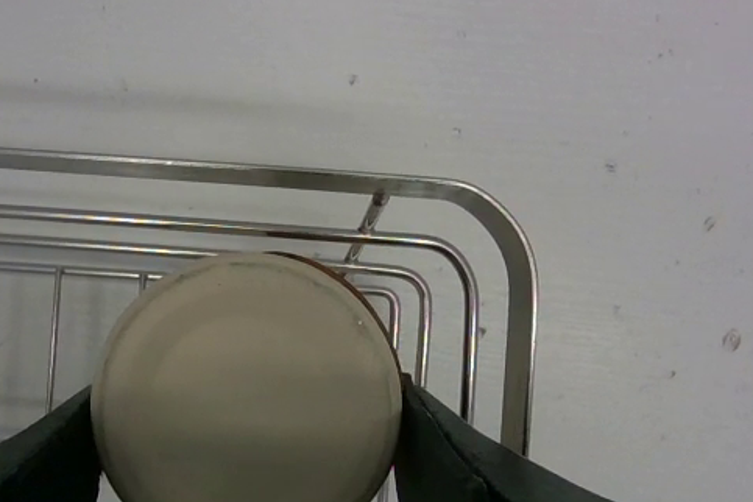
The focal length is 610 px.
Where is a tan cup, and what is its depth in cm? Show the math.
Pixel: (243, 387)
Opposite edges: (92, 408), (399, 408)
Apparent size = 399 − 92 = 307 px
Actual size ≈ 6.2 cm
Depth = focal length × actual size ÷ apparent size = 610 × 6.2 ÷ 307 = 12.3 cm
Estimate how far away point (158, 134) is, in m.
0.233
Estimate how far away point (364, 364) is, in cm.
12.2
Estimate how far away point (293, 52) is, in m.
0.232
